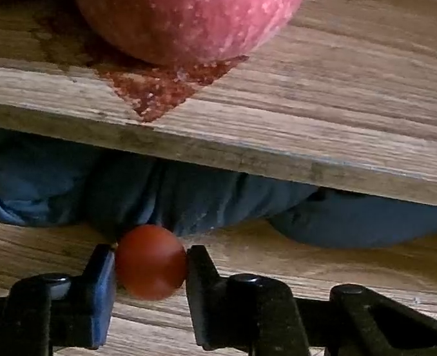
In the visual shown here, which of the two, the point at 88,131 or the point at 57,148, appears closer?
the point at 88,131

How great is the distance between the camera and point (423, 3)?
7.05 inches

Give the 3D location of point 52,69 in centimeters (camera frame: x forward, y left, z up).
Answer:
(13.5, 4.9, 3.2)

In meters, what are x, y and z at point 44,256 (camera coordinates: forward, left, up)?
(0.172, 0.065, -0.030)

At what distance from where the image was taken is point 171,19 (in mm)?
113

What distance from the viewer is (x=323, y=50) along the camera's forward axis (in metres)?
0.154

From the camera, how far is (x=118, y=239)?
6.88 inches

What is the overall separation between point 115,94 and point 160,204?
46 millimetres

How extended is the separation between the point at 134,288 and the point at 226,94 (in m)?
0.069

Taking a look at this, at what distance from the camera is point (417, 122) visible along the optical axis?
0.141 m

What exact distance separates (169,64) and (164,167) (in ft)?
0.123

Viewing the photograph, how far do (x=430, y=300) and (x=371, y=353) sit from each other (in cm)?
12.8

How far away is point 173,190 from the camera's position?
0.526ft

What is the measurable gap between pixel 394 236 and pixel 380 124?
0.193 feet

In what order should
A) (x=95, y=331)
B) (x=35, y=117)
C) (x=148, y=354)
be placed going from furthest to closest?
1. (x=148, y=354)
2. (x=35, y=117)
3. (x=95, y=331)

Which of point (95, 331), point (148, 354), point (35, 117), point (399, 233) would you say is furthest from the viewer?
point (399, 233)

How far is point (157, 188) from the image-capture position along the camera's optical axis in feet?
0.529

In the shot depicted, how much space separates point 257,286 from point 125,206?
0.262 ft

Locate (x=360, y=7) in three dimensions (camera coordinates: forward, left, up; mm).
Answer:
(171, -56, 63)

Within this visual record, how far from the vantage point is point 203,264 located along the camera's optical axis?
0.408 ft

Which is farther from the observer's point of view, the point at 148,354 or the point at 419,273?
the point at 419,273

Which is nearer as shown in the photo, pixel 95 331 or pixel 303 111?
pixel 95 331

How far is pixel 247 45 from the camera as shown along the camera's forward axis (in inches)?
5.05
